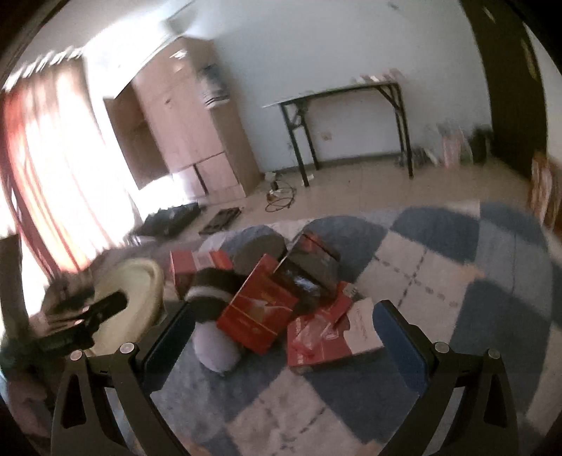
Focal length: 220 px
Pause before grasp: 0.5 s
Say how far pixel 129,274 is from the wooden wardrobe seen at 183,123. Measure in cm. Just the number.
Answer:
148.9
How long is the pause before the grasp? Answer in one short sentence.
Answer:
The pause before the grasp is 0.5 s.
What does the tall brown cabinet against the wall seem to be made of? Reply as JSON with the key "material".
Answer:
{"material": "wood"}
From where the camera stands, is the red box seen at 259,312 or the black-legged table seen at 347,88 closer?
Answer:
red box
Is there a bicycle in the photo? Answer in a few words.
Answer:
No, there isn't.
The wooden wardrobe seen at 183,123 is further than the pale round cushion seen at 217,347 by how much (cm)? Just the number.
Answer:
122.7
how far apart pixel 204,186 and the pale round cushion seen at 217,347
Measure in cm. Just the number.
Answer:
174.7
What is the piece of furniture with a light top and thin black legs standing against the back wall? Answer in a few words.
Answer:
A table
